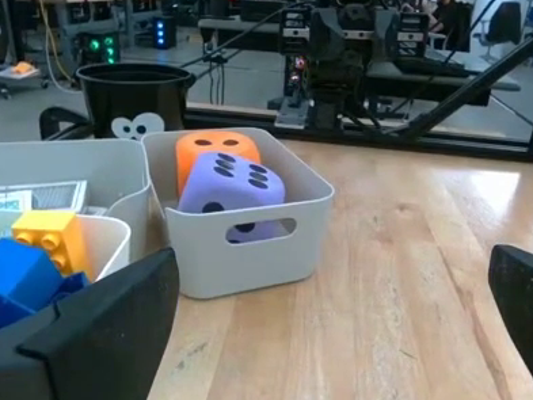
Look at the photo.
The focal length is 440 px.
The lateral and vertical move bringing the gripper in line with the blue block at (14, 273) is sixteen centimetres to the left and seven centimetres down.
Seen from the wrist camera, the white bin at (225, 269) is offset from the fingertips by six centimetres to the left.
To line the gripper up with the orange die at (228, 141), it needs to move eight centimetres to the left.
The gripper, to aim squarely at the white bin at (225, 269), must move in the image down.
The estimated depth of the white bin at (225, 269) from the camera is thirty-five centimetres.
